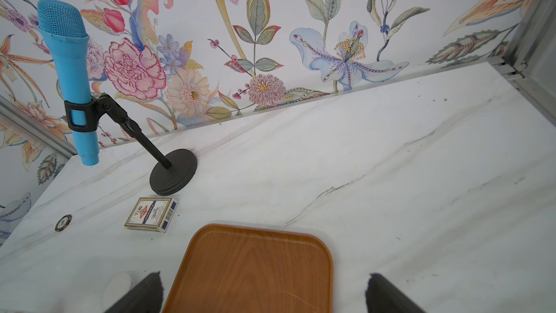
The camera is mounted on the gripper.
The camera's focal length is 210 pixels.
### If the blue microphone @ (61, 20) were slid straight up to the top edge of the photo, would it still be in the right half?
No.

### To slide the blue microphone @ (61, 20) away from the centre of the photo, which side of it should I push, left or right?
Right.

